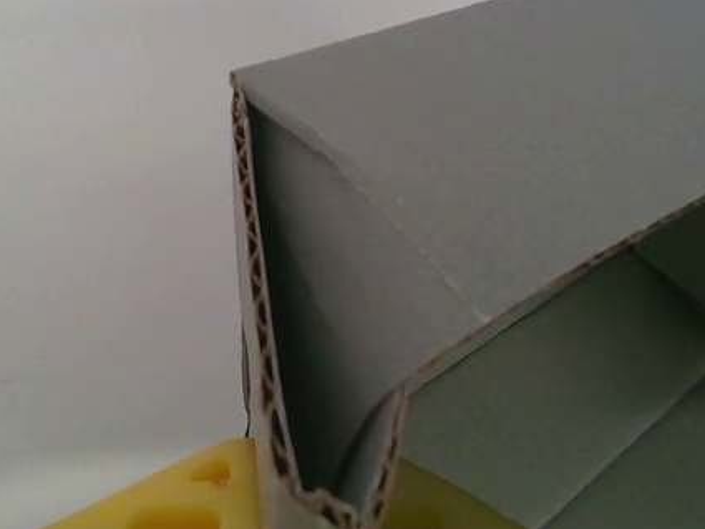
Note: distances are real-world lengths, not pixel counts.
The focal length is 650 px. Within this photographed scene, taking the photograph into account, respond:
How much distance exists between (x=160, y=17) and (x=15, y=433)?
159 mm

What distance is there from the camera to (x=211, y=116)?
0.772 feet

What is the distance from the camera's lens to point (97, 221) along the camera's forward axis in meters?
0.206

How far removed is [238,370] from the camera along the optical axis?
0.681ft

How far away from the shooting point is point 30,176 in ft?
0.662

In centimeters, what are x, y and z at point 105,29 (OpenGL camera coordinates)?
(-9.2, 8.8, -23.0)

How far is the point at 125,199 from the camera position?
212 millimetres

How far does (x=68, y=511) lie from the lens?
176mm

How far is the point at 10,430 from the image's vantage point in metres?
0.177

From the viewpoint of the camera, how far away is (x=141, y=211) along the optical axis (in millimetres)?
213

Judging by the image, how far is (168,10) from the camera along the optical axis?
24.4 centimetres

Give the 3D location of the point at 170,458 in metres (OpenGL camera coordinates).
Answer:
(-0.054, -0.058, -0.192)

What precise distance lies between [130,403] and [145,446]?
0.013 metres

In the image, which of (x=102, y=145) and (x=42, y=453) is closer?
(x=42, y=453)

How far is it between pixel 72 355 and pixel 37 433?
2.4cm

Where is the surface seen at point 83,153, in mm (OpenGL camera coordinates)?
(-91, 38, -211)

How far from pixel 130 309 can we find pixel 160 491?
13.6cm

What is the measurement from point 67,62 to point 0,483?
0.142 metres

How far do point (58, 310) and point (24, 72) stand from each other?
0.087m
